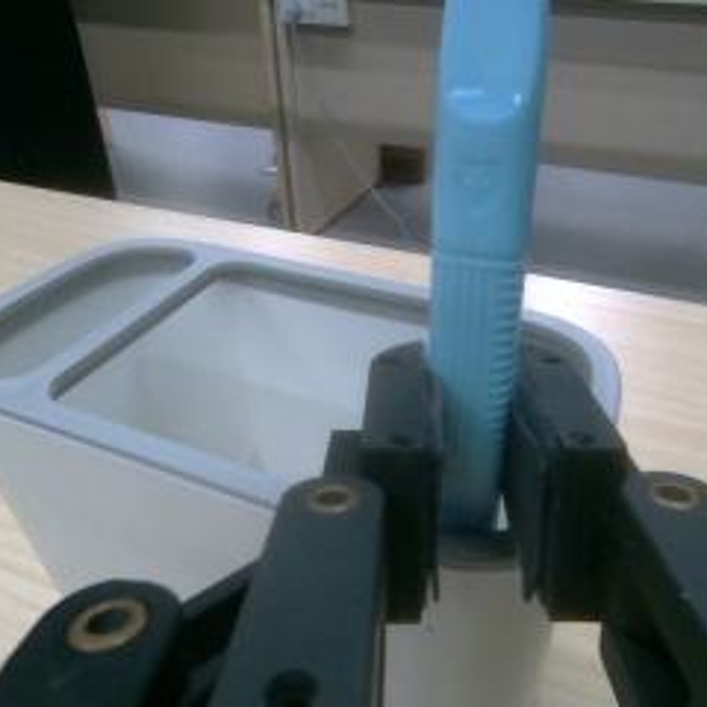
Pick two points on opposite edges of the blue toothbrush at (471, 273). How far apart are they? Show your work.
Actual size ≈ 1.2 cm
Endpoints: (432, 271), (523, 277)
Apparent size = √((523 - 432)² + (277 - 271)²) = 91 px
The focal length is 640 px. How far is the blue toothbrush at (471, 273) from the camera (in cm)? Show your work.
Depth = focal length × actual size / apparent size = 640 × 1.2 / 91 = 8.4 cm
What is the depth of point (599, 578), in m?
0.075
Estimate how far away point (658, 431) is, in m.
0.287
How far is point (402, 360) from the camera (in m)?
0.094
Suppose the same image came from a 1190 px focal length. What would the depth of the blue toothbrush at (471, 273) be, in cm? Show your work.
Depth = focal length × actual size / apparent size = 1190 × 1.2 / 91 = 15.7 cm
